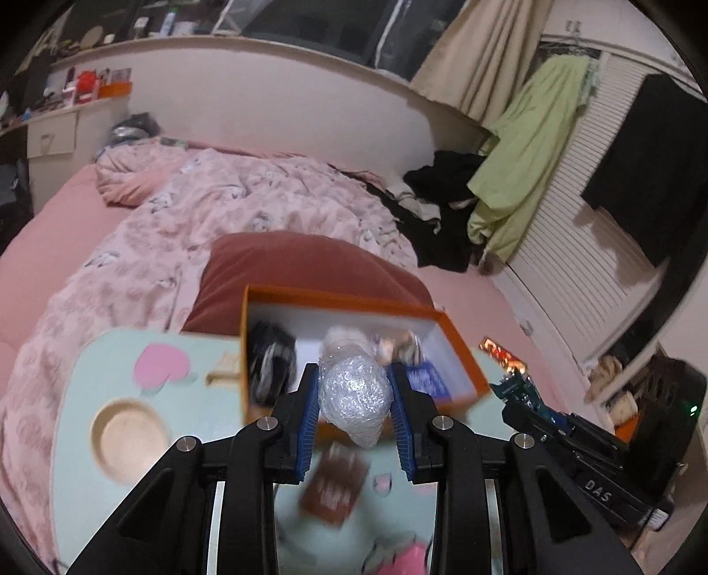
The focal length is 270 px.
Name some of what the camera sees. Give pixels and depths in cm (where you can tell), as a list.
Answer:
- crinkled clear-wrapped white ball (356,394)
- brown carton (333,489): 16.8 cm
- orange box (460,350): 29.4 cm
- mint table (80,407)
- rumpled duvet (213,208): 52.5 cm
- dark red cushion (288,261): 31.1 cm

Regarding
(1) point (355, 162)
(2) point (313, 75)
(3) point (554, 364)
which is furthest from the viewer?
(1) point (355, 162)

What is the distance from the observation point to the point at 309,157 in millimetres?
1051

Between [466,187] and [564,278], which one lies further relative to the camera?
[466,187]

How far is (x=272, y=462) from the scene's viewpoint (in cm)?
6.4

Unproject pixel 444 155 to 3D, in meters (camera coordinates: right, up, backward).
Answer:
(0.435, 0.701, -1.127)

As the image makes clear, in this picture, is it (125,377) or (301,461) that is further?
(125,377)

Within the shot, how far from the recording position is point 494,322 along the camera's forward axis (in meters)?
0.828

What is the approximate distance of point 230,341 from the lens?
10.07 inches

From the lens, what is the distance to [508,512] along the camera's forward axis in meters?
0.047

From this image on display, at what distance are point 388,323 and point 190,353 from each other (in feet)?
0.702

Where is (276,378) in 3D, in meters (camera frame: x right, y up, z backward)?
(-0.056, -0.056, -0.187)

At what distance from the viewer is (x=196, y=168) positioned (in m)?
0.559

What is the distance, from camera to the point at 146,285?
360 millimetres

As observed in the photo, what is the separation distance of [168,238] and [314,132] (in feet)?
2.935

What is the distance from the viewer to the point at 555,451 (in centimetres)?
14.2

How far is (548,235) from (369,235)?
77.4 cm

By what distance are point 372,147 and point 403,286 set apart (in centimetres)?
106.7
